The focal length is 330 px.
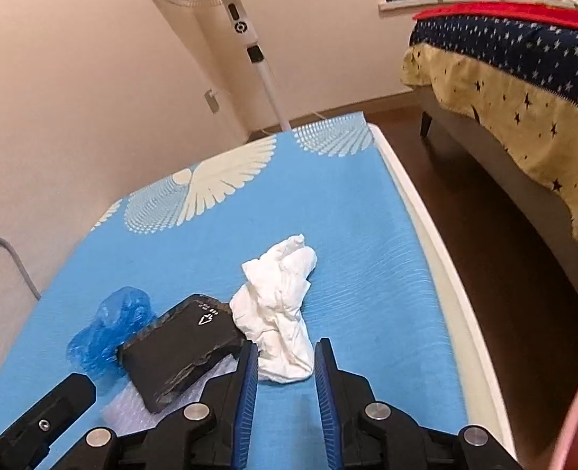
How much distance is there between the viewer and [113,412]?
158 mm

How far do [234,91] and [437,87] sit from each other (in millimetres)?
964

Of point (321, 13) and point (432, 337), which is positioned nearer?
point (432, 337)

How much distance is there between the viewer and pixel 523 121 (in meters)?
0.37

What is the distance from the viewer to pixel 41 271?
363mm

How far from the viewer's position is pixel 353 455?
0.204 feet

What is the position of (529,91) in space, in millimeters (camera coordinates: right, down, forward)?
(326, -208, 325)

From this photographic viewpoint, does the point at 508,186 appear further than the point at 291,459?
Yes

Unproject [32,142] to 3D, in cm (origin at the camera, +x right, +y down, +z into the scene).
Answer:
(-39.7, -15.9, 37.8)

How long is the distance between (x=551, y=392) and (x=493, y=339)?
0.499ft

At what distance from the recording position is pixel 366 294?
18.3cm

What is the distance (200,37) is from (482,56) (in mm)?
1154

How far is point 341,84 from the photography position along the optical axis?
1.31 metres

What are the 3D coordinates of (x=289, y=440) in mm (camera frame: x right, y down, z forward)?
(1, 97, 133)

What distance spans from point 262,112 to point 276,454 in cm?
144.0

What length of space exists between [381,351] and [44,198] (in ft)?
1.64

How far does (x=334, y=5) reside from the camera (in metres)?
1.10

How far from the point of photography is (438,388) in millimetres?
118

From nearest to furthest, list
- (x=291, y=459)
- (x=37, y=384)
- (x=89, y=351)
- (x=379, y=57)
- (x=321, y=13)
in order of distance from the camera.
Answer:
(x=291, y=459) < (x=89, y=351) < (x=37, y=384) < (x=321, y=13) < (x=379, y=57)

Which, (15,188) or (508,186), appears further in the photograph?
(508,186)

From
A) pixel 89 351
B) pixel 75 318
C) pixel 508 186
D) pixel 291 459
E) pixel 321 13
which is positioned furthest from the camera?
pixel 321 13

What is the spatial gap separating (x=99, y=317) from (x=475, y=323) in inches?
10.08

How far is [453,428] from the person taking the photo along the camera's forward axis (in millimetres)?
101
